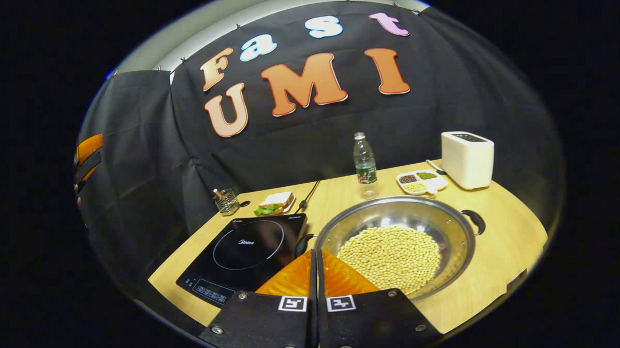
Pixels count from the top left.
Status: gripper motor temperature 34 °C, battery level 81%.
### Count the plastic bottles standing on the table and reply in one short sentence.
There is one plastic bottle on the table.

### So how far away from us is pixel [322, 123] in this picture? Answer in centimetres.
72.4 cm

### Which one is less deep in the scene, the black induction cooktop at [247, 248] or the steel pot at [396, 213]?
the steel pot

### Report the depth value at pixel [337, 93]. Answer in centimetres.
65.5 cm

### In terms of distance from the camera, by what margin does pixel [184, 174] exceed pixel [435, 213]? Answer in centimetres.
62.1 cm

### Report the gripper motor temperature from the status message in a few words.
34 °C

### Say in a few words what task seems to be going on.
Preparing or cooking food

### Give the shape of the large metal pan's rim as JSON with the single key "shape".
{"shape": "round"}

